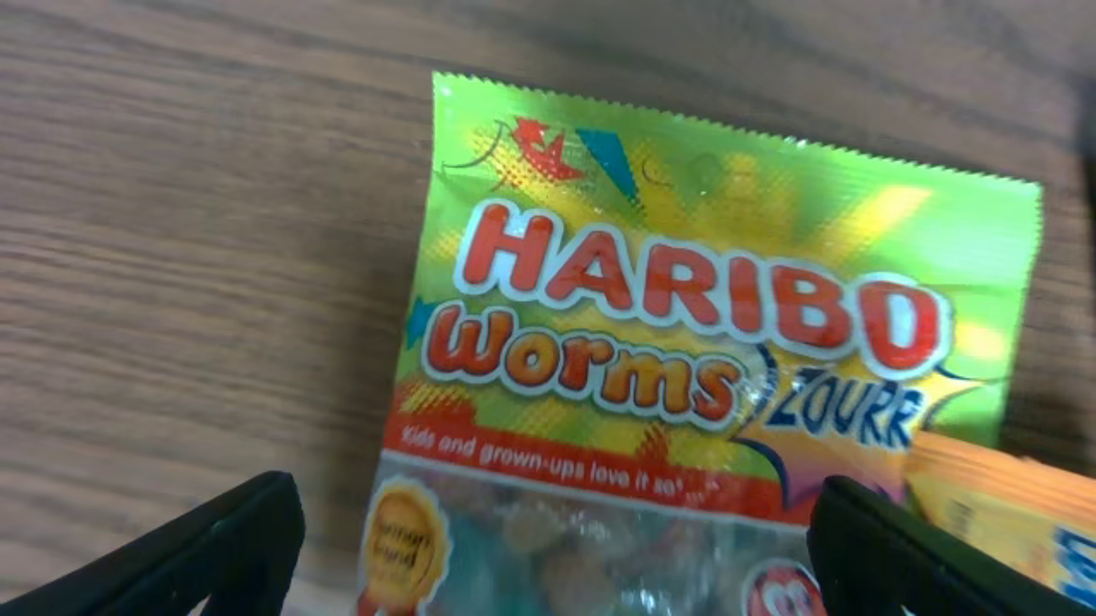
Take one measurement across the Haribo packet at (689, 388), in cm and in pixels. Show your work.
Real span ≈ 13.1 cm
Edge pixels: (402, 343), (994, 437)
Apparent span = √((994 − 402)² + (437 − 343)²) = 599 px
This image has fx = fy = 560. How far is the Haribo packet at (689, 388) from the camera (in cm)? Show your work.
Distance from the camera = focal length × real span ÷ apparent span = 560 × 13.1 ÷ 599 = 12.2 cm
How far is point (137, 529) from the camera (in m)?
0.13
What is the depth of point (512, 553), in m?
0.10
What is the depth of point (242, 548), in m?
0.08
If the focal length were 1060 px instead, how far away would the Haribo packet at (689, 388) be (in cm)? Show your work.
Distance from the camera = focal length × real span ÷ apparent span = 1060 × 13.1 ÷ 599 = 23.2 cm
